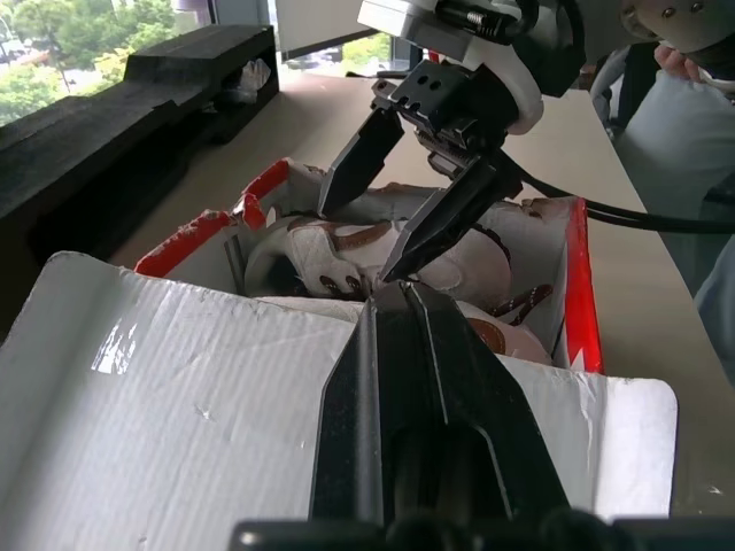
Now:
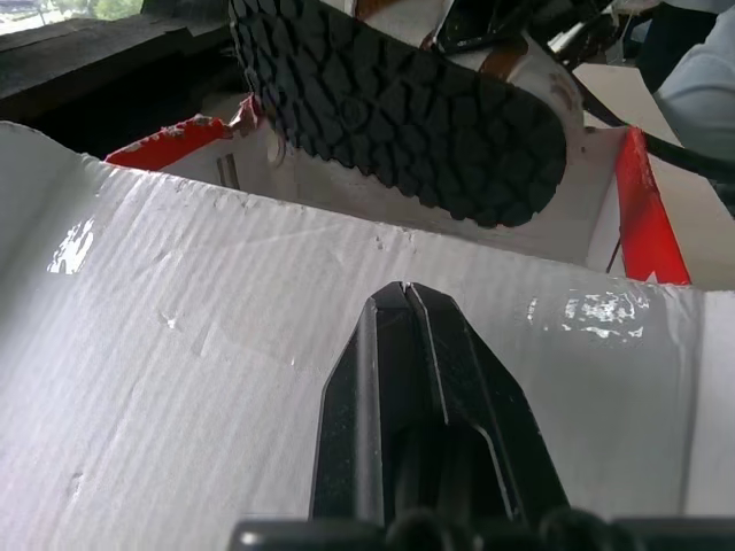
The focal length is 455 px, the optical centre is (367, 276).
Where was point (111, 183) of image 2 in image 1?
[147, 294]
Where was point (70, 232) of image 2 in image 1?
[114, 334]
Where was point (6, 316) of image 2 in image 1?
[73, 411]
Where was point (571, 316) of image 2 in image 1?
hidden
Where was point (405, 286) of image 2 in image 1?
on the gripper
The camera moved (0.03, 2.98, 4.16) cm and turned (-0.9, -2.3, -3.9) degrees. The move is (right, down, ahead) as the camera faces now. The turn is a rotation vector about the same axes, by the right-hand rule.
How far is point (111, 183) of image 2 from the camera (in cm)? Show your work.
Same point in image 1: (147, 294)
Lens distortion: small
With the camera's turn undone = (147, 294) rotated by (0.9, 2.3, 3.9) degrees = (169, 272)
Shift in y = 272 − 183 = 89 px
Pixels from centre = 272 − 276 = -4 px
Depth = (focal length × move down − pixels from centre × move ahead) / shift = (455 × 2.98 − (-4) × 4.16) / 89 = (1355.9 − (-16.64)) / 89 = 1372.54 / 89 = 15.4 cm
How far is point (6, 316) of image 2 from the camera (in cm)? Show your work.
Same point in image 1: (73, 411)
Lens distortion: too large to triangulate
Estimated depth ≈ 13.6 cm
